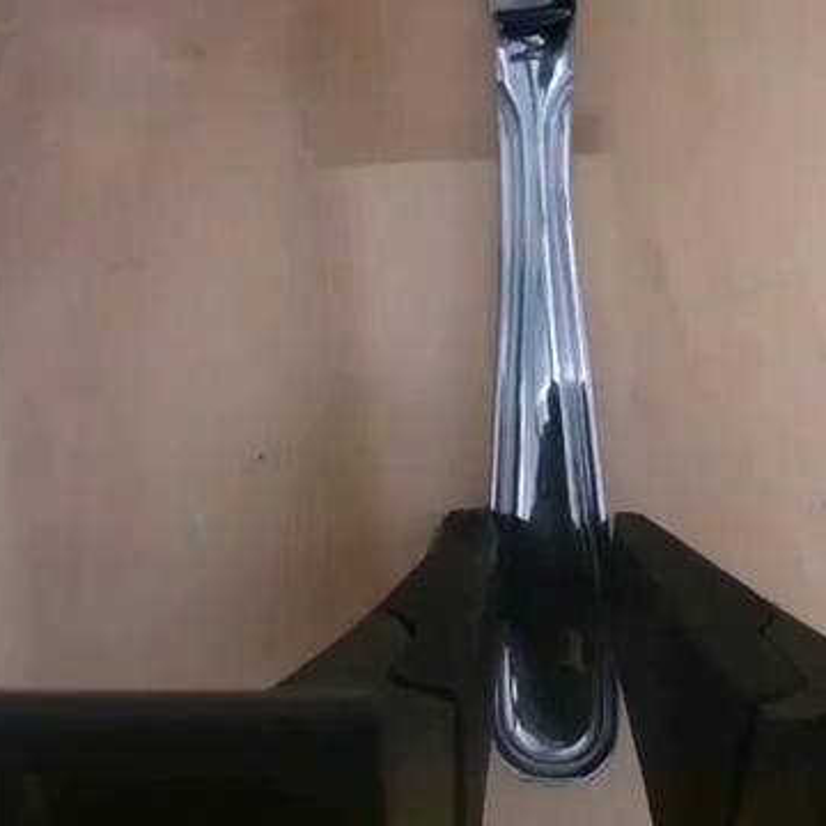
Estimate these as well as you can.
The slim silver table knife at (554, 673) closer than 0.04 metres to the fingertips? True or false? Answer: true
